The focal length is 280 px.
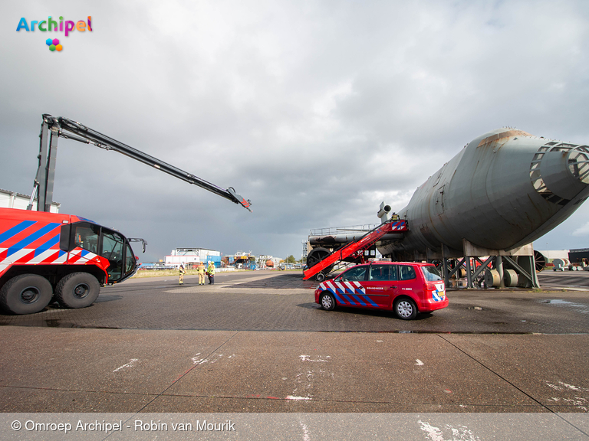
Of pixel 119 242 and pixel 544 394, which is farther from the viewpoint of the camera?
pixel 119 242

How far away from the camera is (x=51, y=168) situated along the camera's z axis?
12008 millimetres

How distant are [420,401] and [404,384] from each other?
0.41m

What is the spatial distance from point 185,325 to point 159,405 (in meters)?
4.04

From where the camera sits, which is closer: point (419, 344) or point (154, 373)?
point (154, 373)

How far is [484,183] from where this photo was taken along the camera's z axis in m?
12.1

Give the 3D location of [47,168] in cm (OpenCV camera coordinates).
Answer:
(-1051, -223, 1201)

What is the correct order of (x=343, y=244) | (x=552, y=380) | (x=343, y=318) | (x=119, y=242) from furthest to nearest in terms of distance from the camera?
(x=343, y=244)
(x=119, y=242)
(x=343, y=318)
(x=552, y=380)

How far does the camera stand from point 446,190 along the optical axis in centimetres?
1437

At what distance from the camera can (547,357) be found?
4.30m

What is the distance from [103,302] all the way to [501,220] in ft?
54.4

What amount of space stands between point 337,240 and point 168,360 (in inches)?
833

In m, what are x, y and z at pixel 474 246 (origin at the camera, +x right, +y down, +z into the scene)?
(9.32, 1.33, 14.63)

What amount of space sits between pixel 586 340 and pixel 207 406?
6.71m

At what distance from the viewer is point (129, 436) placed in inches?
96.1

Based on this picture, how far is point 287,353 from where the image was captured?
15.0 ft

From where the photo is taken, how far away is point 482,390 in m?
3.29

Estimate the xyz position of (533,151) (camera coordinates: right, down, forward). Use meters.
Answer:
(9.10, -2.61, 10.76)

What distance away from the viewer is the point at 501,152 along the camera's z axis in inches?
463

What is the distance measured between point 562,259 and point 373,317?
67048 millimetres

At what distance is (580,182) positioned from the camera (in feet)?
31.7

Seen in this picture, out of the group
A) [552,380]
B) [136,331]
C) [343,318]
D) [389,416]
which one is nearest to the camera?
[389,416]

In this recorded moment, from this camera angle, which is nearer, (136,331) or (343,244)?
(136,331)
